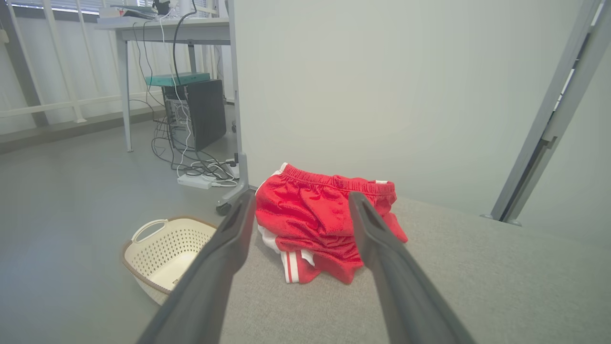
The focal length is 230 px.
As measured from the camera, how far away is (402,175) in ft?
2.59

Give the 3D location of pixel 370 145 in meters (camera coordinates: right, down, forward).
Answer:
(0.224, -0.124, 0.800)

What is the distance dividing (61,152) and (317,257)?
2214mm

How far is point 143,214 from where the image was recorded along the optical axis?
1054 millimetres

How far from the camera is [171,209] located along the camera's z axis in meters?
1.10

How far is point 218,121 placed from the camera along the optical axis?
1.98 m

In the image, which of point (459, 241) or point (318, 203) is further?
point (459, 241)

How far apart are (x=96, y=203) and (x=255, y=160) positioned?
0.81 meters

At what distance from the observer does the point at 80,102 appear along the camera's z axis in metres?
1.93

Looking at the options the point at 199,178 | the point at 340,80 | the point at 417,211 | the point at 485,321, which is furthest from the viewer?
the point at 199,178

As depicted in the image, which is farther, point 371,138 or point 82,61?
point 82,61

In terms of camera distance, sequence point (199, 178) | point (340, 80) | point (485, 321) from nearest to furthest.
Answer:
point (485, 321), point (340, 80), point (199, 178)

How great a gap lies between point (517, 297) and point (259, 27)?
3.180ft

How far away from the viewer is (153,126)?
86.42 inches

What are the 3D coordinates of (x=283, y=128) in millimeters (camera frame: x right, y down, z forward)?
(-84, -214, 932)

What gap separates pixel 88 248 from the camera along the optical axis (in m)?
0.85

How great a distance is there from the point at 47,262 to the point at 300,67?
1.12 metres

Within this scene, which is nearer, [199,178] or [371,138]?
[371,138]

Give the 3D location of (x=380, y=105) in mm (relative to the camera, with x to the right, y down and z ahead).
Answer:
(236, -242, 736)

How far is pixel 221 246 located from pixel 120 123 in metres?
2.75

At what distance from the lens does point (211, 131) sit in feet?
6.11

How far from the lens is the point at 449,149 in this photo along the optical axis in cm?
69.4

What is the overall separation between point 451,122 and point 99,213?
4.718 ft
